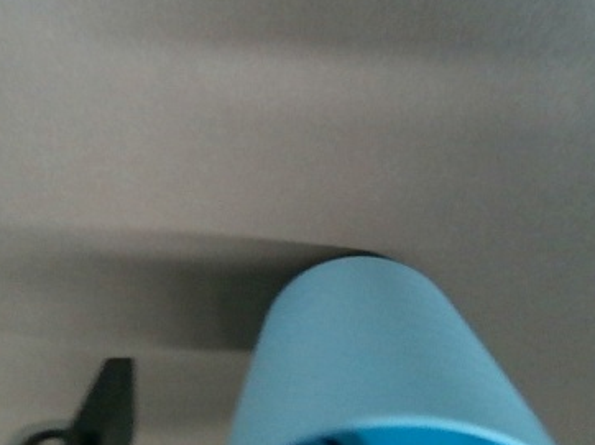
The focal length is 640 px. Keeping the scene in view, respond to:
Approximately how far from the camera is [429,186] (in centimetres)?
18.3

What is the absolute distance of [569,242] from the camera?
0.193 m

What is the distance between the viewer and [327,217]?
185 mm

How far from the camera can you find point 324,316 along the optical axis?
6.39 inches

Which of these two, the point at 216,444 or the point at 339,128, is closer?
the point at 339,128

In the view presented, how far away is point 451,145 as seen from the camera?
0.178m

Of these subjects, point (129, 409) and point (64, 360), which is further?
point (64, 360)

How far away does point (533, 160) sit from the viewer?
181 mm

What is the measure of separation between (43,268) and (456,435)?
12.9 centimetres

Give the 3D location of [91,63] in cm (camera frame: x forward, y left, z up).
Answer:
(16.1, 5.4, 4.2)

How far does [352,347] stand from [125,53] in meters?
0.093

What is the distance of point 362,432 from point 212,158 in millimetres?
93

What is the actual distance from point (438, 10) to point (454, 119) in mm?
29

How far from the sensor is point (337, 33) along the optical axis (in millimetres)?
162

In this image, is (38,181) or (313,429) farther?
(38,181)

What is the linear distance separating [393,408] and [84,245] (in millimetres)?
105

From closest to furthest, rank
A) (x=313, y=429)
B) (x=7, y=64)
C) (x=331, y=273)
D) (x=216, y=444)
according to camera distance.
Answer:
(x=313, y=429), (x=7, y=64), (x=331, y=273), (x=216, y=444)

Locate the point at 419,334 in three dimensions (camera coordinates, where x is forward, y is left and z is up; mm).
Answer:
(154, -28, -26)

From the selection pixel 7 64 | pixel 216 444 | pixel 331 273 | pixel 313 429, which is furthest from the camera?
pixel 216 444

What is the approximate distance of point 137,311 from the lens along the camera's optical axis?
0.196 meters

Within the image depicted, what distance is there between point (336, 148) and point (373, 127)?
12 millimetres

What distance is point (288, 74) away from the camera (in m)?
0.166

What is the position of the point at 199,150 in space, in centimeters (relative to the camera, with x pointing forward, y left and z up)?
(17.3, 2.7, 2.0)
